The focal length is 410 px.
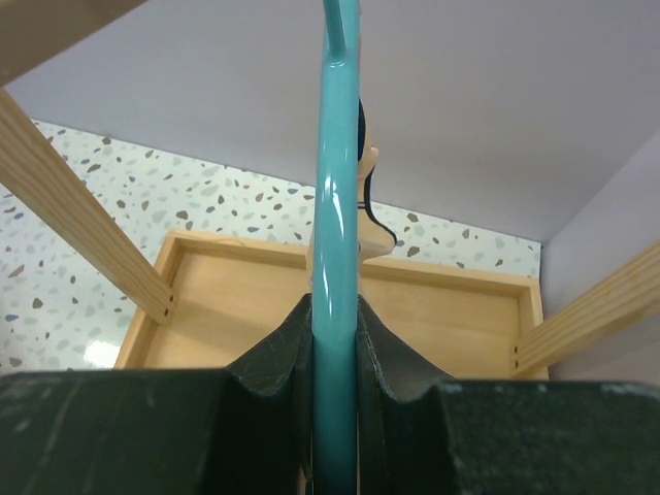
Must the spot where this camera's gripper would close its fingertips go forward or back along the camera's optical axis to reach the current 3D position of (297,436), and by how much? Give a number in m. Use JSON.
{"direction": "back", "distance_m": 0.076}

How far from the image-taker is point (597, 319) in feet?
1.269

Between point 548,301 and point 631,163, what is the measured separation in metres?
0.227

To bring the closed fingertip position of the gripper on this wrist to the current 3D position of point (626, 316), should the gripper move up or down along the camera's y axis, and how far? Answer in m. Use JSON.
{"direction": "down", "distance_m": 0.036}

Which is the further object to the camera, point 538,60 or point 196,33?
point 196,33

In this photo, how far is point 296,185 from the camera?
29.04 inches

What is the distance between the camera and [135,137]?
2.503 feet

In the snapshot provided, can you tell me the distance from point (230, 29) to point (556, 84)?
39.4 centimetres

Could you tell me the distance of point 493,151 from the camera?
55.4 centimetres

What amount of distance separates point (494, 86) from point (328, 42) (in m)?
0.415

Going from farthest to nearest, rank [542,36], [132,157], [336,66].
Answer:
1. [132,157]
2. [542,36]
3. [336,66]

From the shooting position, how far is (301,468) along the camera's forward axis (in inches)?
3.20

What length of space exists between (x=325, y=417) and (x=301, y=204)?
0.632 metres

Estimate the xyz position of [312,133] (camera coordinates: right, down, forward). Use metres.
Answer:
(-0.039, -0.184, 0.622)

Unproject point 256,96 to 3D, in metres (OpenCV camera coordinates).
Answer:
(-0.119, -0.229, 0.590)

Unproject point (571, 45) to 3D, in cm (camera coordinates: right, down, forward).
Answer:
(23.9, -21.3, 41.0)

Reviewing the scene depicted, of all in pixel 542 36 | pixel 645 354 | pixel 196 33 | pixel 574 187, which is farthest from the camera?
pixel 574 187

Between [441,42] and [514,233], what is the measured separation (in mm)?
367

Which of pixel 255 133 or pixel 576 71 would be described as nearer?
pixel 576 71

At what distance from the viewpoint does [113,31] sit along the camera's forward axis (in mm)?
560

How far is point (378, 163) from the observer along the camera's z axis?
2.099 feet

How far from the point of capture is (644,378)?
1.206 feet

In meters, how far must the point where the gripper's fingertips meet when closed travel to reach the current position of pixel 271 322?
0.477

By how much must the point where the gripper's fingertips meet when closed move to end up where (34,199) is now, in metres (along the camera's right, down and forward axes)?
(-0.247, -0.062, 0.178)

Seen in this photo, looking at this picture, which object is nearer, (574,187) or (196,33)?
(196,33)

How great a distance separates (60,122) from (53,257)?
30.9 cm

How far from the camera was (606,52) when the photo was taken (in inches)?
15.96
